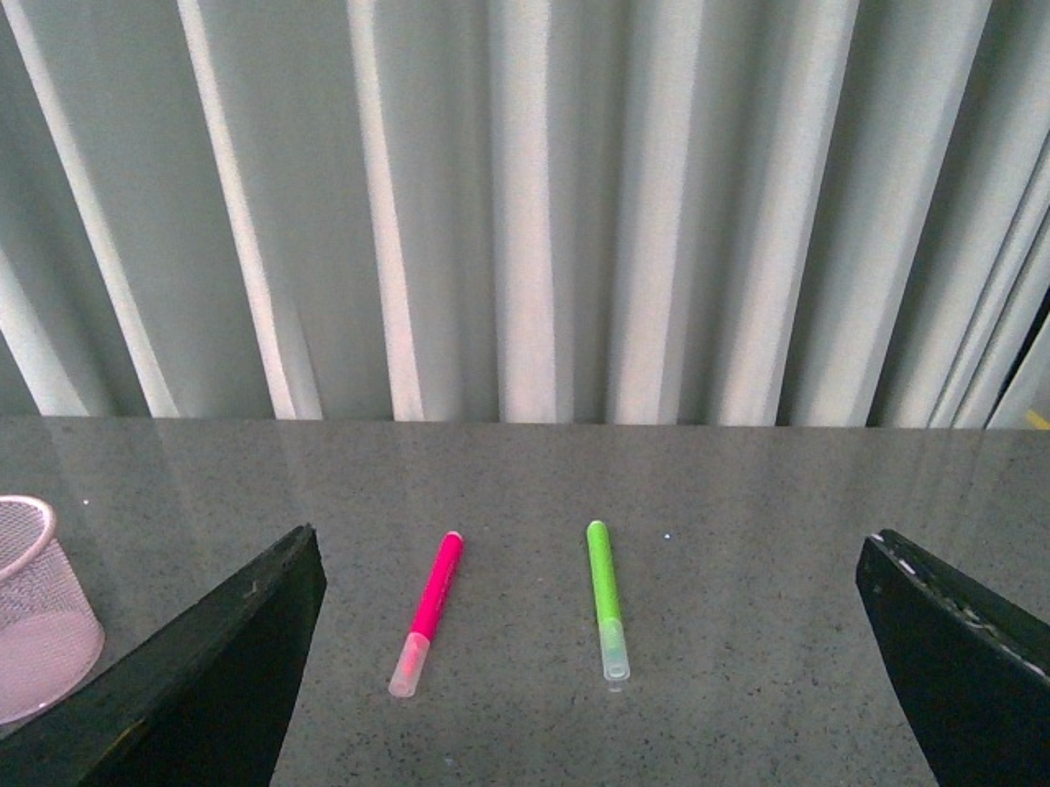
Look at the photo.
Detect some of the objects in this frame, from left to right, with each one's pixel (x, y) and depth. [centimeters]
- pink basket: [51, 636]; 37.1 cm
- pink marker: [414, 653]; 40.1 cm
- green marker: [616, 664]; 39.7 cm

